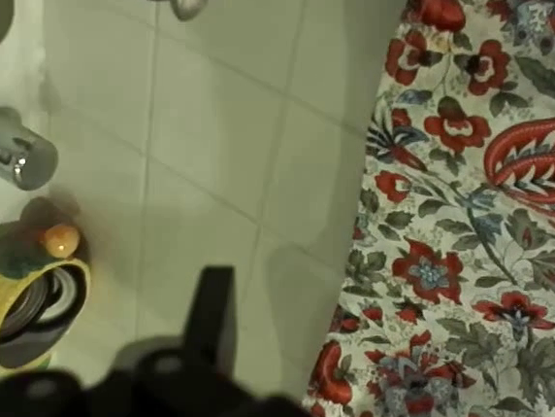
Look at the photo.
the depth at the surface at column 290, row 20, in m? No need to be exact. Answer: 0.43 m
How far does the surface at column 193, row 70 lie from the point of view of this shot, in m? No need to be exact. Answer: 0.49 m
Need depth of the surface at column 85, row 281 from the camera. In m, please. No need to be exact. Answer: 0.67 m
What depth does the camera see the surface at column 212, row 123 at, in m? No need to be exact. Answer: 0.50 m
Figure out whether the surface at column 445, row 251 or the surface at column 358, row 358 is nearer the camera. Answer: the surface at column 445, row 251
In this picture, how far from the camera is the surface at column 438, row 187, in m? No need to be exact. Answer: 0.35 m
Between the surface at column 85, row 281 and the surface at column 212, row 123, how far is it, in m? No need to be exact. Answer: 0.24 m
